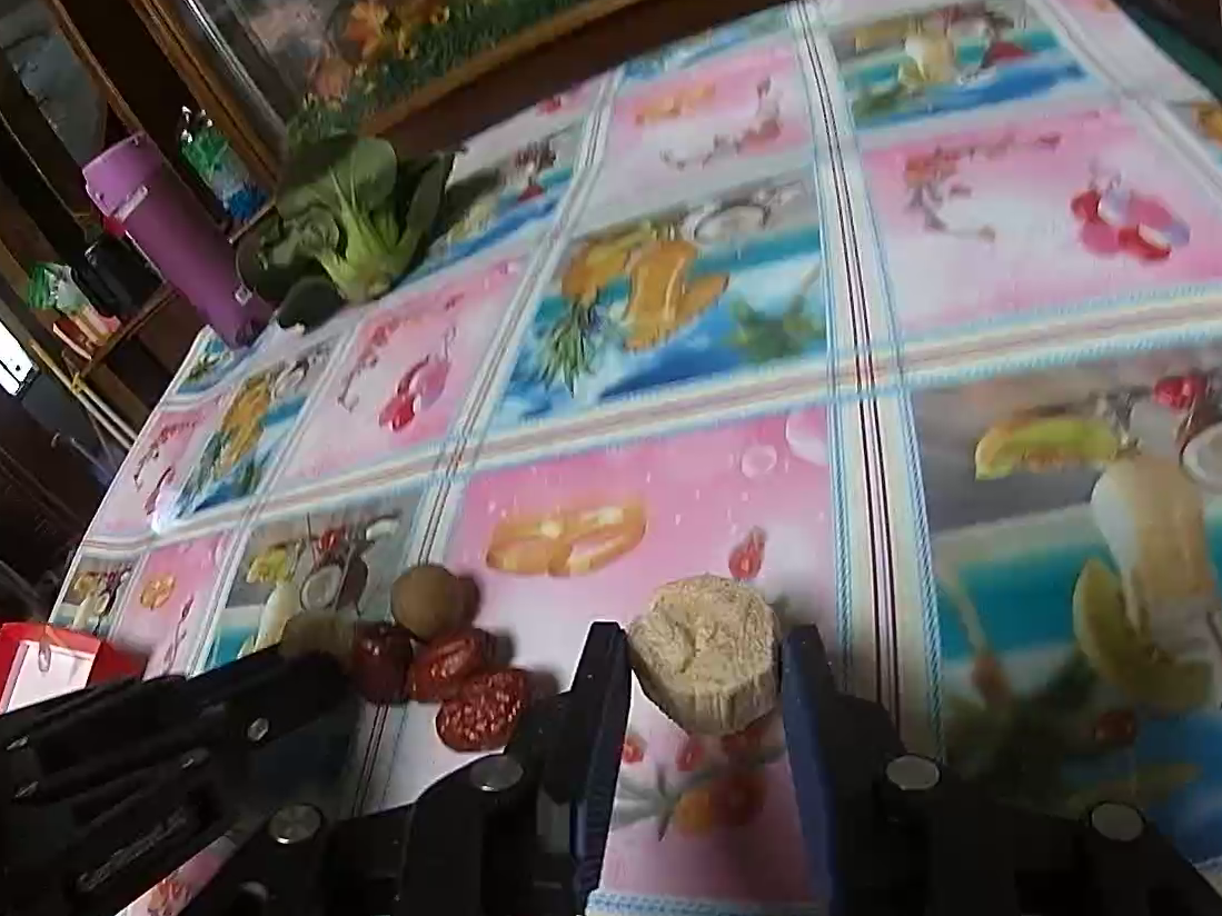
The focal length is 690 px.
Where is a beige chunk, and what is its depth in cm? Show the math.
Pixel: (708, 635)
Endpoints: (702, 576), (702, 734)
Size in pixels = 734 - 576 = 158 px
Physical size ~ 2.9 cm
Distance = focal length * physical size / size in pixels = 690 * 2.9 / 158 = 12.7 cm
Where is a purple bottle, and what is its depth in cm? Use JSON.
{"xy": [189, 248], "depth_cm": 40.4}
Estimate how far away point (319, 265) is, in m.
0.35
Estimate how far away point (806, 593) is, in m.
0.15
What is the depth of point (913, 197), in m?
0.23
